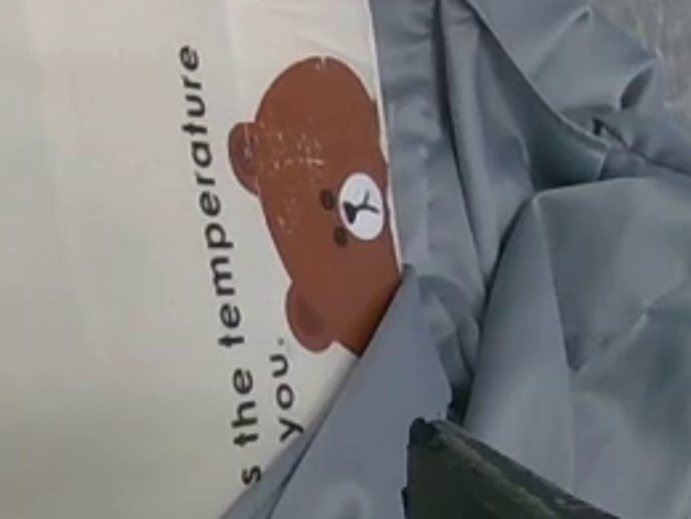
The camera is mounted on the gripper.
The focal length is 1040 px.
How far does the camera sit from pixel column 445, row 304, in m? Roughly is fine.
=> About 0.44 m
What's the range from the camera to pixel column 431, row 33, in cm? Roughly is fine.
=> About 47 cm
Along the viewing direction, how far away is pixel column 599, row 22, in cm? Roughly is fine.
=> About 56 cm
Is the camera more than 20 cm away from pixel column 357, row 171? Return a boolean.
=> True
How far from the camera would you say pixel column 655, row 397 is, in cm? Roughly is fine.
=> About 50 cm
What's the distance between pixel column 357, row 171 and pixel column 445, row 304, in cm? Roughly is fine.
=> About 12 cm
